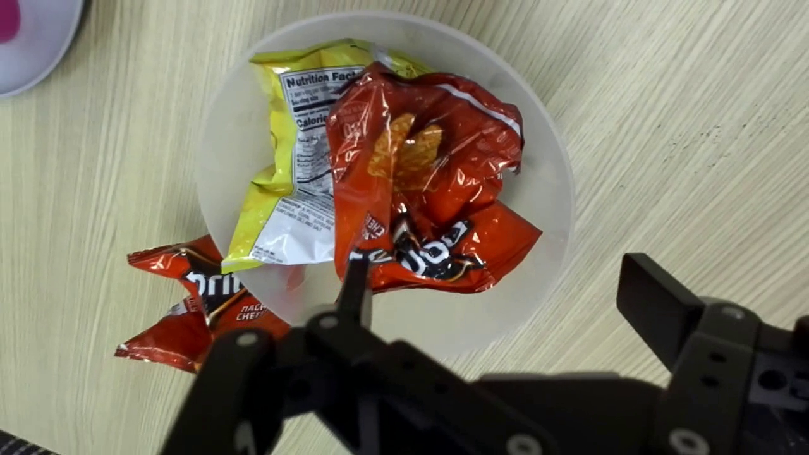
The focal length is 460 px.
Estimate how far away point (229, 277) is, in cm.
32.5
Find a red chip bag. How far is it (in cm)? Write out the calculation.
Pixel: (425, 134)
Edges: (427, 74), (440, 289)
Size in pixels = √((440 − 427)² + (289 − 74)²) = 215 px
Actual size ≈ 10.9 cm
Distance = focal length × actual size / size in pixels = 460 × 10.9 / 215 = 23.3 cm
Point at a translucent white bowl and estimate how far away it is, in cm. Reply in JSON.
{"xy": [450, 323], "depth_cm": 32.1}
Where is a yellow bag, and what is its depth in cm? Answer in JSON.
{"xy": [285, 228], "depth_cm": 26.8}
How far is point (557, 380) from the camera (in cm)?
9.8
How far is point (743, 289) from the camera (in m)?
0.32
